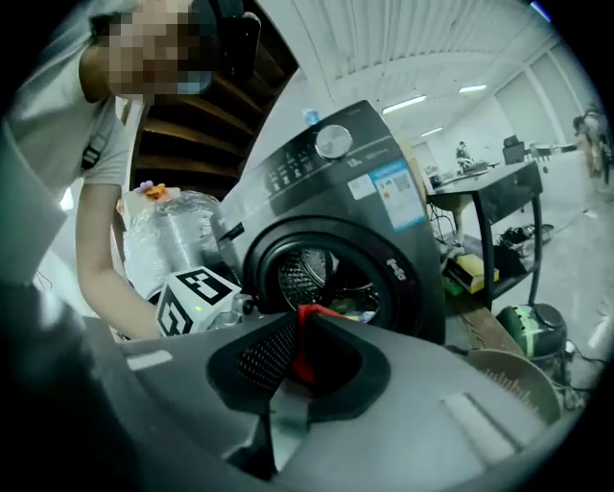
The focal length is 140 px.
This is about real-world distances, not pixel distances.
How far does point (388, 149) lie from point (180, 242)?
2.285 feet

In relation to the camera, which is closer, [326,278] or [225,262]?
[225,262]

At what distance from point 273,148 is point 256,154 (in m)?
0.218

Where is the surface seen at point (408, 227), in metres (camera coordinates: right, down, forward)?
(0.168, -0.024, 0.212)

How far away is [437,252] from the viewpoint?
205 mm

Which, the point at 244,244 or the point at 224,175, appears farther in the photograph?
the point at 224,175

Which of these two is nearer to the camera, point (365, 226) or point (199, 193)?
point (365, 226)

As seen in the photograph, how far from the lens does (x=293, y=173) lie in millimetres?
264

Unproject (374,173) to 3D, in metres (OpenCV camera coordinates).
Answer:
(0.110, -0.112, 0.213)

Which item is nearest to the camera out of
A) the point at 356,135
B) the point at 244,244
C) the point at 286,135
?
the point at 356,135

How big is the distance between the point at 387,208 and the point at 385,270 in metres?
0.117

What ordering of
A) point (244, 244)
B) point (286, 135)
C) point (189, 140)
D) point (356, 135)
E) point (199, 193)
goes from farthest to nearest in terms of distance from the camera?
1. point (286, 135)
2. point (189, 140)
3. point (199, 193)
4. point (244, 244)
5. point (356, 135)

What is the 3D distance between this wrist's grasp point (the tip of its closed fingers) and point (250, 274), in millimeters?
343

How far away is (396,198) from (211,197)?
0.852 meters

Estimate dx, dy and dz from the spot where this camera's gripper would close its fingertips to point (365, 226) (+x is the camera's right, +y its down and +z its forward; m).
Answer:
(0.105, -0.079, 0.130)

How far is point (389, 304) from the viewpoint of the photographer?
0.268 metres

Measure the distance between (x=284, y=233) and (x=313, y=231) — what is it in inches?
2.73

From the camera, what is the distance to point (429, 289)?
222 mm

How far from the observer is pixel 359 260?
0.270 meters

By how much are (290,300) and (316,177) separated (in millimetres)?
422

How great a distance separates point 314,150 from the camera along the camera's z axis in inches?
9.39

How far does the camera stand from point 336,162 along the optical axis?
0.755 feet

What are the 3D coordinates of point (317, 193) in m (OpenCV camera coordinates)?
(0.018, -0.087, 0.256)

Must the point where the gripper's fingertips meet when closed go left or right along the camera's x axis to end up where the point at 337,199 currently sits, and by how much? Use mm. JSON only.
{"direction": "right", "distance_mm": 59}

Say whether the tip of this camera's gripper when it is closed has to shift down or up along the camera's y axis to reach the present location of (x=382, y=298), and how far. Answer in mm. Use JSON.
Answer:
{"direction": "down", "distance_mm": 66}

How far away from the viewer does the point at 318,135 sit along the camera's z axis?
220 mm

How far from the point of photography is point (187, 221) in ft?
1.650
